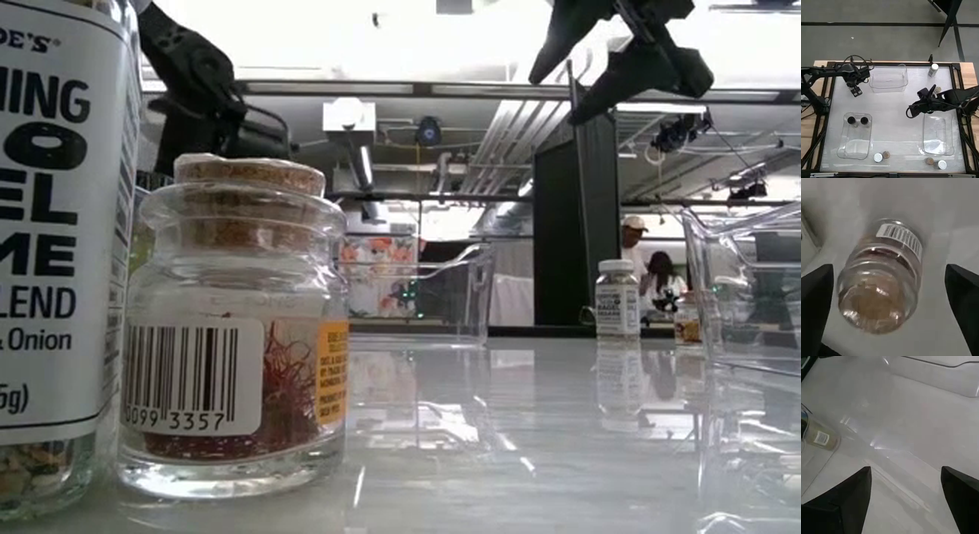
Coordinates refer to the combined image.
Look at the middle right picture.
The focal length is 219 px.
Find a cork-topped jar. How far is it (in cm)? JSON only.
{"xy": [880, 276], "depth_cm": 9.3}
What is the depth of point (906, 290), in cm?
9.6
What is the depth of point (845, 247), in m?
0.159
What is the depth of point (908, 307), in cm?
9.7
